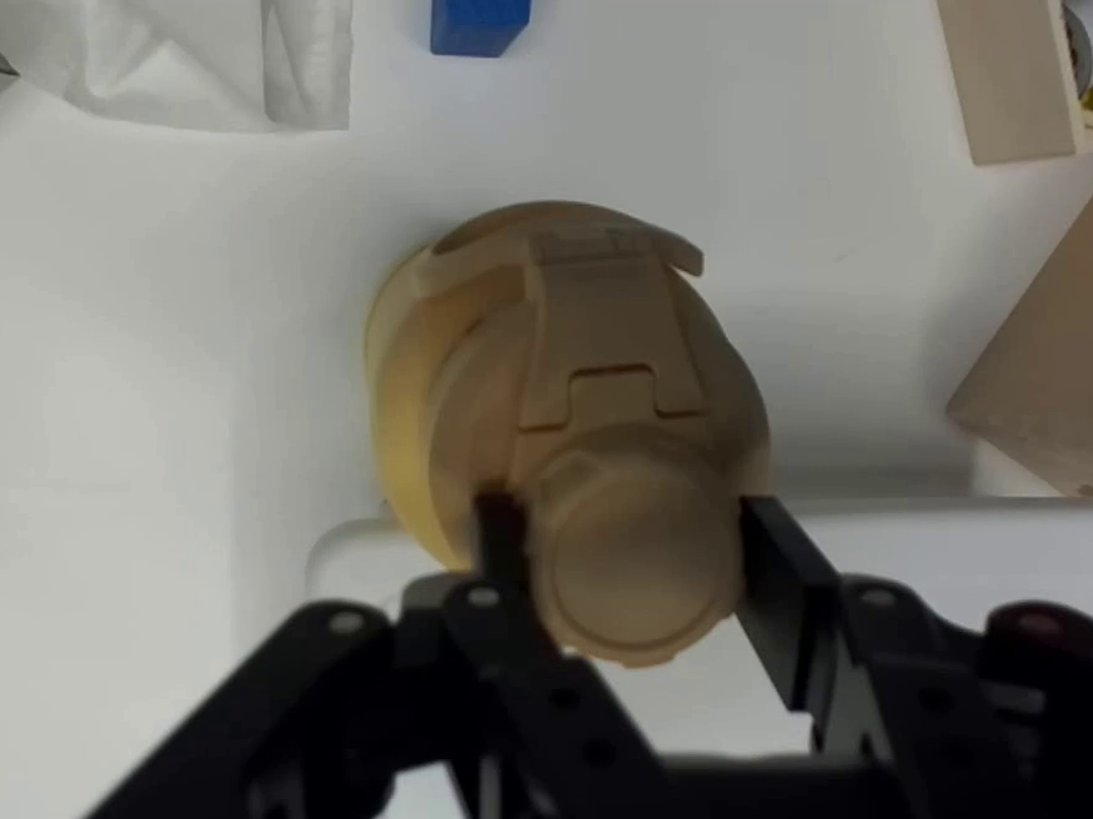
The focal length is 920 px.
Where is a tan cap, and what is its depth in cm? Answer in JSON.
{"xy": [633, 516], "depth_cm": 15.1}
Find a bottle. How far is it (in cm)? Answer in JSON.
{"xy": [556, 372], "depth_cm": 16.2}
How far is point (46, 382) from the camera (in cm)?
38.8
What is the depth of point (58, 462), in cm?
39.7
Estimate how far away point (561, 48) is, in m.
0.380
